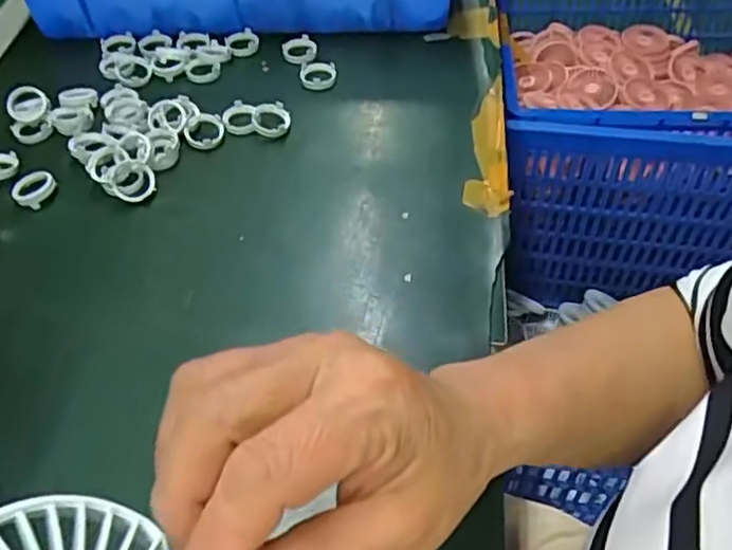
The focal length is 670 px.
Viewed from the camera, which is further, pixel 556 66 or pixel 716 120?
pixel 556 66

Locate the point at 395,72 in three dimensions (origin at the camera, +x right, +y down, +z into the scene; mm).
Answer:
(23, -160, 531)

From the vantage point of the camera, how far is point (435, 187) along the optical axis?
1.473 ft

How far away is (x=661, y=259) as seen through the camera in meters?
1.141

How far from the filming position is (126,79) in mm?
508

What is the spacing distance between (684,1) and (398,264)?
1.282 meters

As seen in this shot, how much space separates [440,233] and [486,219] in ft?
0.102

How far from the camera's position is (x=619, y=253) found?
115.1cm

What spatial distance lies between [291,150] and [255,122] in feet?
0.110

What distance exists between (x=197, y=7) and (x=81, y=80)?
10.5 cm

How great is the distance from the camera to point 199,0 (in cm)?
51.9

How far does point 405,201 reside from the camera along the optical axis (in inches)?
17.10

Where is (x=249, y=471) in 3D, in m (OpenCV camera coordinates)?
(-0.030, 0.050, 0.170)

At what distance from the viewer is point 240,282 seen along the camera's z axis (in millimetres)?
398

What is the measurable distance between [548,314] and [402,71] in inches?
29.80

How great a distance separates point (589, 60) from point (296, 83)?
0.895m

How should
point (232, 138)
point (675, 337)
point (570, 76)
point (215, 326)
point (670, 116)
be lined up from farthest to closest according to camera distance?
point (570, 76) > point (670, 116) > point (232, 138) > point (215, 326) > point (675, 337)

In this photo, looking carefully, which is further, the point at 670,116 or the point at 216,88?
the point at 670,116

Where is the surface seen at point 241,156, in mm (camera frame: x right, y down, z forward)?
(-87, -83, 469)

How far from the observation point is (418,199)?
0.439 meters

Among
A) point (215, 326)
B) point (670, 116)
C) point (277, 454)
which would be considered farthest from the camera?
point (670, 116)

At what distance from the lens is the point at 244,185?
44.7 centimetres
